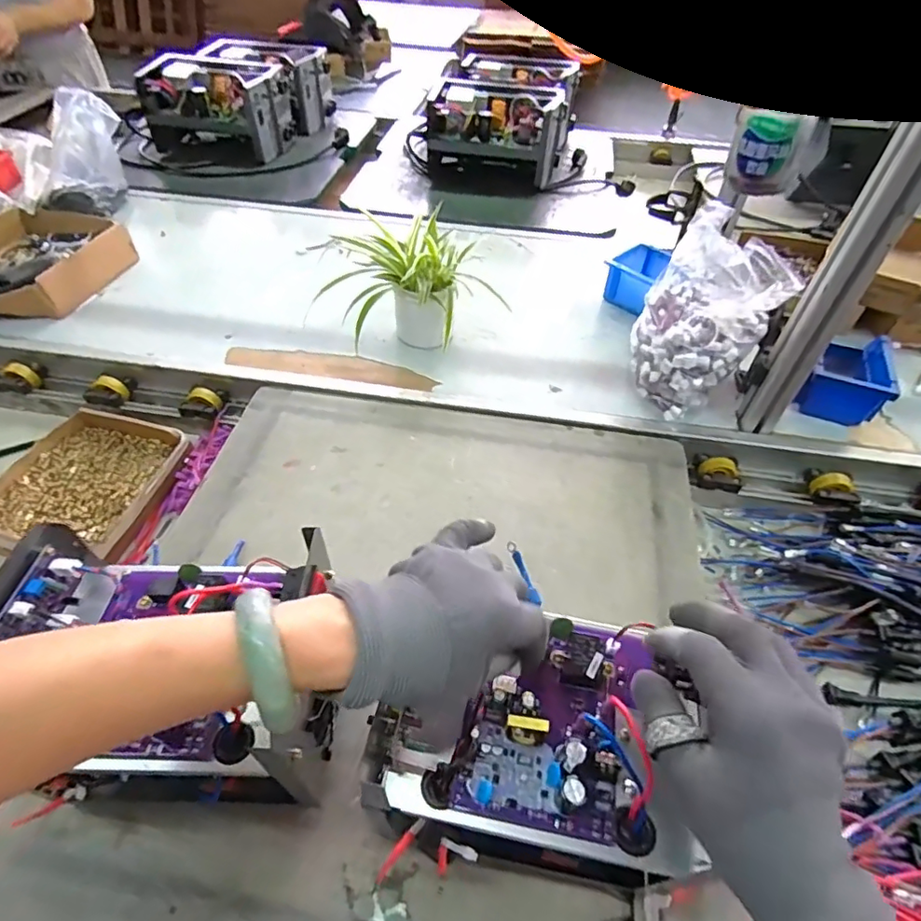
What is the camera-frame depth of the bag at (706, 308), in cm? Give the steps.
Opposite edges: (759, 240), (638, 390)
Actual size across the view: about 25.9 cm
Size in the image = sqrt((759 - 638)^2 + (390 - 240)^2) = 193 px
Focal length: about 540 px
Distance from the camera = focal length * actual size / size in the image = 540 * 25.9 / 193 = 72.5 cm
